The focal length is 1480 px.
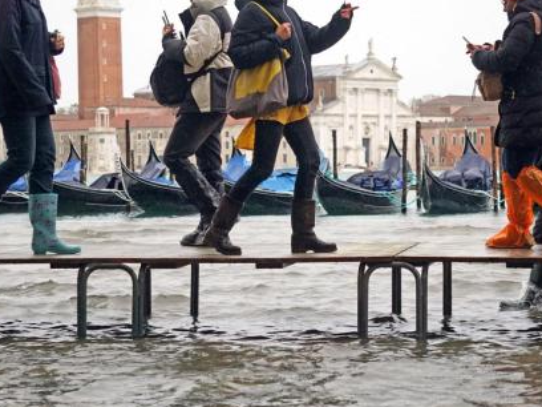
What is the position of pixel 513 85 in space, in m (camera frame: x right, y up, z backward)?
(0.98, 0.47, -5.95)

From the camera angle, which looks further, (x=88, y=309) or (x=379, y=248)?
(x=88, y=309)

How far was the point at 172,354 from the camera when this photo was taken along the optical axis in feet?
18.9

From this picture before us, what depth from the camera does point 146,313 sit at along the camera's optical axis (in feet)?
23.2

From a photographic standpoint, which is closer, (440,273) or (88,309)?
(88,309)

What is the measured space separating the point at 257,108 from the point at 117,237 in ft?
48.1

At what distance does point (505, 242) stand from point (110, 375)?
71.3 inches

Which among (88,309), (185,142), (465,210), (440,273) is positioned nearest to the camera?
(185,142)

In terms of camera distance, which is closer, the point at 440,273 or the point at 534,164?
the point at 534,164

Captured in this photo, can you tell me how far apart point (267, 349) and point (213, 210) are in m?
0.69

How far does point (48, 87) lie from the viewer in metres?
5.94

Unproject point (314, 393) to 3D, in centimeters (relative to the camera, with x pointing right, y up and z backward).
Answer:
(14, -62, -486)

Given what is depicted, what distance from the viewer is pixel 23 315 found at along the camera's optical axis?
24.4 ft

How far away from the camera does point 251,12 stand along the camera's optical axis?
5.61 m

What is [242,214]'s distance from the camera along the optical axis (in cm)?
2896

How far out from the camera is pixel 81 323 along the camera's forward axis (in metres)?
6.22

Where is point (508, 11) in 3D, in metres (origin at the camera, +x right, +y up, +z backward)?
(0.97, 0.79, -6.06)

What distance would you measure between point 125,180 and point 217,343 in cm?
2213

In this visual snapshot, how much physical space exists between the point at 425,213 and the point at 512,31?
23.6 meters

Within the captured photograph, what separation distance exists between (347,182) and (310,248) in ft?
82.4

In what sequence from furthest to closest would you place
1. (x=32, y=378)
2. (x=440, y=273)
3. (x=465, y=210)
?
(x=465, y=210) > (x=440, y=273) > (x=32, y=378)

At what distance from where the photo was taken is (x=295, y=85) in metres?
5.63

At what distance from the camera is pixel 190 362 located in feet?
18.2
